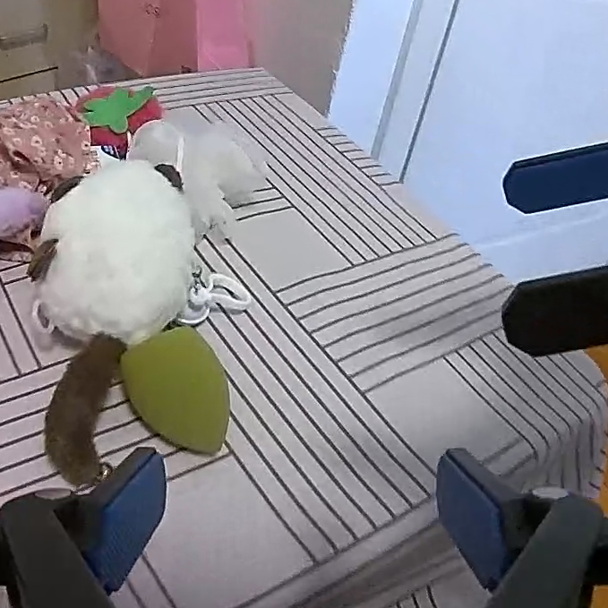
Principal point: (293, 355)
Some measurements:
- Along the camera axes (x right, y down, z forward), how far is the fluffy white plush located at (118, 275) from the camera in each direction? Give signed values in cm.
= (-7.0, -1.3, 26.4)
